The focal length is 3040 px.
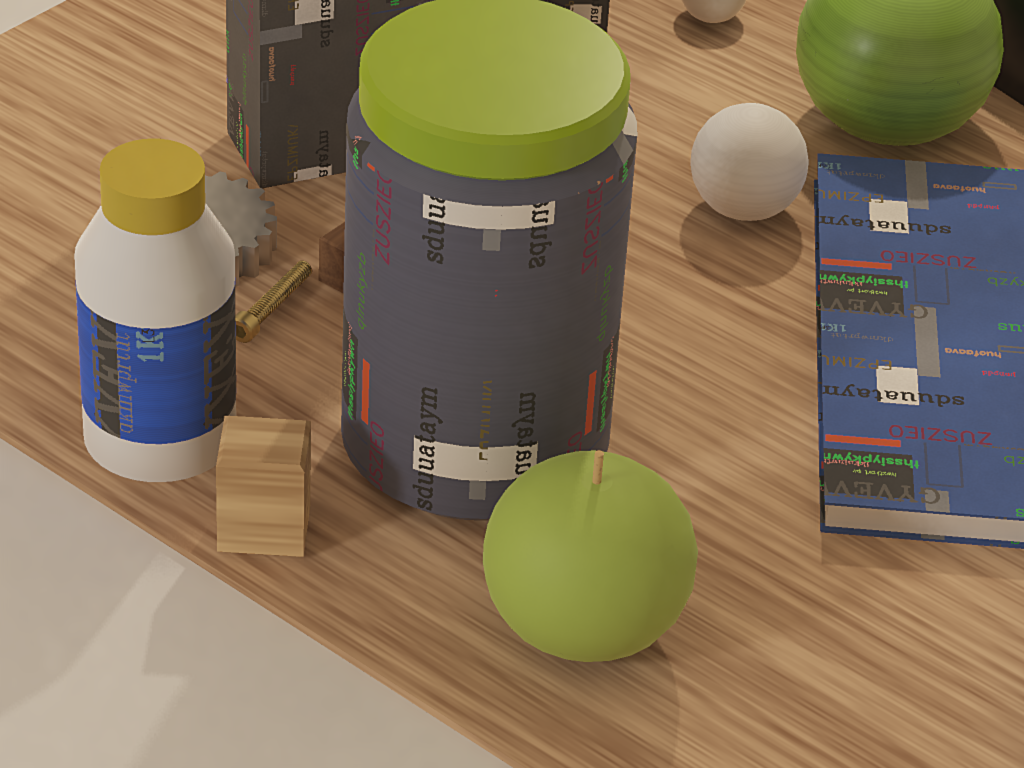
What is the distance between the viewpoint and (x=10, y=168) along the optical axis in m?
1.041

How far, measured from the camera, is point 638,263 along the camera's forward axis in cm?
101.7

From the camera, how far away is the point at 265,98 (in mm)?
1016

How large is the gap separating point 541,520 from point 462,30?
0.466 feet

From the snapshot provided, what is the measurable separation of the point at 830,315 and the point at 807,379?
0.91 inches

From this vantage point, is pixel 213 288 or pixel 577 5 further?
pixel 577 5

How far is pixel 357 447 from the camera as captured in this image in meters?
0.913

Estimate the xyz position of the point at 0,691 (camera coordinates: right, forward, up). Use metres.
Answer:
(-0.143, 0.850, -0.086)

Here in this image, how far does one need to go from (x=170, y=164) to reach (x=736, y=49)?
0.312 meters

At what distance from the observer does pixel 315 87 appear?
1.021 m

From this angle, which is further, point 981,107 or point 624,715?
point 981,107

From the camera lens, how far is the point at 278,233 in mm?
1020

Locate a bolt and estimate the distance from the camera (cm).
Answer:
(270,302), 97.9 cm

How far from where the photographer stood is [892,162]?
104.9 centimetres

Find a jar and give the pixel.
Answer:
[483, 248]

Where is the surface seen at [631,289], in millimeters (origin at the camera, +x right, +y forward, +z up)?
(39, 1005, 31)

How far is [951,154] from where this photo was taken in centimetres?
107.6

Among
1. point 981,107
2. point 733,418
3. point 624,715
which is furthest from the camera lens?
point 981,107

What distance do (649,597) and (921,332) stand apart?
0.601 ft
